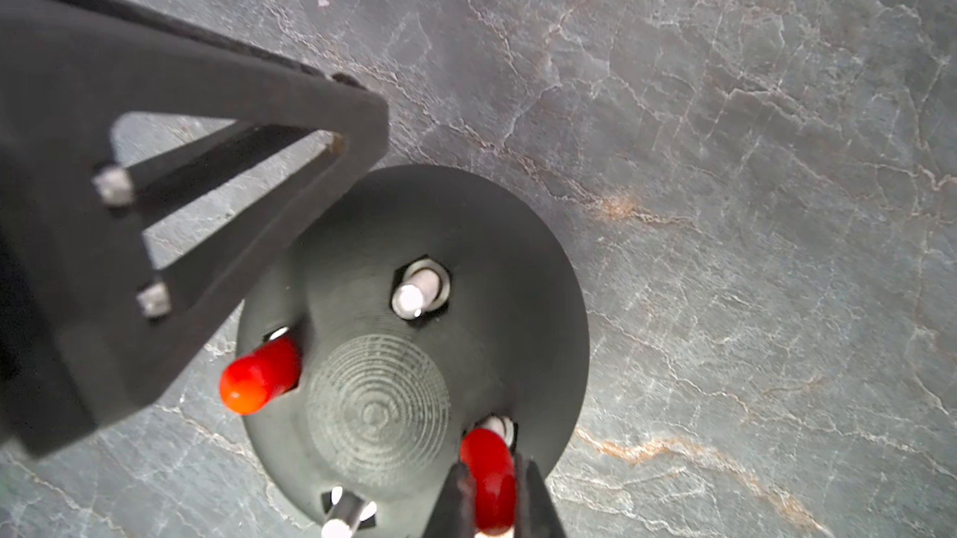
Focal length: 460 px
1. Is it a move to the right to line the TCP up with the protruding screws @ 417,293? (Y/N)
N
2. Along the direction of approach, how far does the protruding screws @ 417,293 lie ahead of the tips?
3.6 centimeters
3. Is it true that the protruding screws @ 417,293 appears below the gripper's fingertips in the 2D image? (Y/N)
N
